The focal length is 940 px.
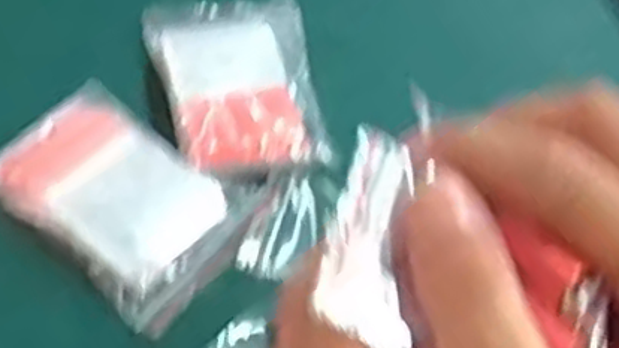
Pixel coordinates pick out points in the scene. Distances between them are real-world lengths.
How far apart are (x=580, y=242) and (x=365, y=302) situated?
5.2 centimetres

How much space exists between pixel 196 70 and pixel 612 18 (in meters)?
0.208

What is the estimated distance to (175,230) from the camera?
1.261ft

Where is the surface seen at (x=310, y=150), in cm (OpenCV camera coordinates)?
(0.0, -1.0, 41.0)

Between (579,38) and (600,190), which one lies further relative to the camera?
(579,38)

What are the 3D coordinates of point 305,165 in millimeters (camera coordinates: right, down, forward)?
(-2, -4, 405)

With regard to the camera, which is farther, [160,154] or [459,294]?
[160,154]

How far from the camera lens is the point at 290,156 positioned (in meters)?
0.407

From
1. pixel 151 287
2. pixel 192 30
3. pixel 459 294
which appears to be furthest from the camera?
pixel 192 30

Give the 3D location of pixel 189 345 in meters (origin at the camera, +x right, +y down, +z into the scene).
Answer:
(-0.046, 0.066, 0.360)

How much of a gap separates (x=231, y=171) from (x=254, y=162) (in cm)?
1.1

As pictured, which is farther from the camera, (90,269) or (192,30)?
(192,30)

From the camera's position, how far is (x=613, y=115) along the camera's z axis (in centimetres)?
24.3

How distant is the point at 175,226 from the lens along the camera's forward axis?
386 millimetres

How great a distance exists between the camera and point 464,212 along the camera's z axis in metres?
0.216

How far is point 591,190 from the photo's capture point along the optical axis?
21.7 centimetres

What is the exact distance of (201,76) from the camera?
430mm

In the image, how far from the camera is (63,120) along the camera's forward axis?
1.356ft

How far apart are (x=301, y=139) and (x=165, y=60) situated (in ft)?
0.270

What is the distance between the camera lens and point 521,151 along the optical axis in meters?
0.223

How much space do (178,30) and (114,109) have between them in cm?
6.4

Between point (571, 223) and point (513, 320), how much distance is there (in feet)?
0.099

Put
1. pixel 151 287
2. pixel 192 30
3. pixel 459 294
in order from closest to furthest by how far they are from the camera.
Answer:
pixel 459 294 < pixel 151 287 < pixel 192 30
